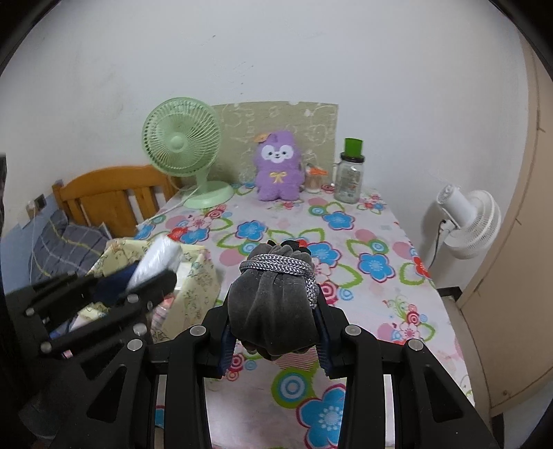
<question>Suppose the robot's fingers can barely span the purple plush toy. Would they span the grey drawstring pouch?</question>
<answer>Yes</answer>
<question>To stack the grey drawstring pouch on top of the green desk fan, which way across the picture must the grey drawstring pouch be moved, left or right?</question>
<answer>Left</answer>
<question>Sorting the green desk fan and the grey drawstring pouch by pixel row counted from the top, largest first, which ends up first in the list: the grey drawstring pouch or the green desk fan?</question>
<answer>The grey drawstring pouch</answer>
<question>Which direction, right or left as seen by the camera, moves the green desk fan horizontally farther from the grey drawstring pouch?</question>
<answer>Left</answer>
<question>Comparing the purple plush toy with the grey drawstring pouch, is it an error to call the purple plush toy the smaller one?</question>
<answer>Yes</answer>
<question>Measuring distance in pixels from the image's bottom edge, which of the grey drawstring pouch or the green desk fan is farther?</question>
<answer>The green desk fan</answer>
